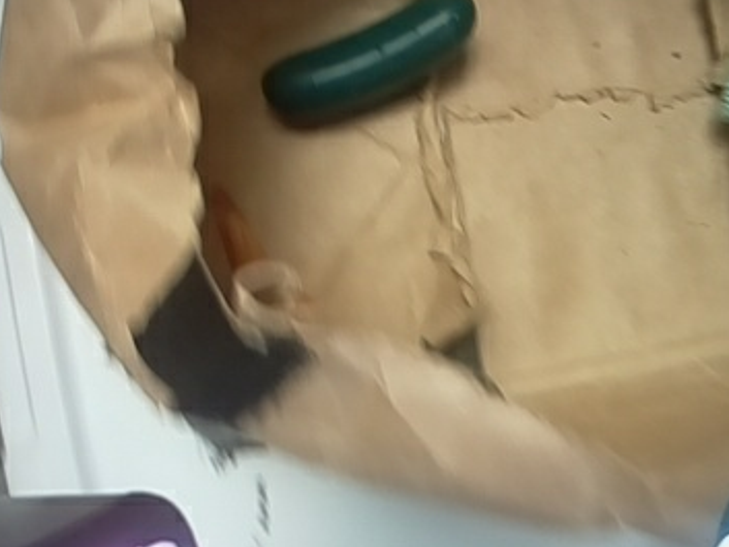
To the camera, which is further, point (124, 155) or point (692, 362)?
point (692, 362)

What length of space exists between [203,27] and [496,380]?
0.528 feet

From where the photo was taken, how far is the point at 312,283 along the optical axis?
0.236 metres

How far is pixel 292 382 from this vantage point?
0.120m

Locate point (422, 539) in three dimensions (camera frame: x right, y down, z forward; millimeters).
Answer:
(19, 91, 228)

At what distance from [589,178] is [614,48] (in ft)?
0.158

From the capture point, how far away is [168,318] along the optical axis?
0.125 meters

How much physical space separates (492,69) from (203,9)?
105 mm

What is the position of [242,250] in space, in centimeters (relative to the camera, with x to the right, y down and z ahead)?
(-4.1, -0.8, 23.4)

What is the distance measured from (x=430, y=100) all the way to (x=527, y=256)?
0.064 metres

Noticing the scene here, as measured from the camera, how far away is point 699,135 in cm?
22.9

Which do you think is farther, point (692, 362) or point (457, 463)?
point (692, 362)

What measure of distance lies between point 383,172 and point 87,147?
0.372ft

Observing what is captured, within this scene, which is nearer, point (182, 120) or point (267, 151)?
point (182, 120)

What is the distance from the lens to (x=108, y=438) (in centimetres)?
24.2

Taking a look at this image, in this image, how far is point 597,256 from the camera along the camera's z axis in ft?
0.751

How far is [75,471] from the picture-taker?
0.795 ft

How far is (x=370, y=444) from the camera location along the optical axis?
0.120 m

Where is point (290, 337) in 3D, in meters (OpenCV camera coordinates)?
(-0.012, 0.011, 0.114)

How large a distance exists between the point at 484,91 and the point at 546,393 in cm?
10.7

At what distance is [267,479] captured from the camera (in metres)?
0.235
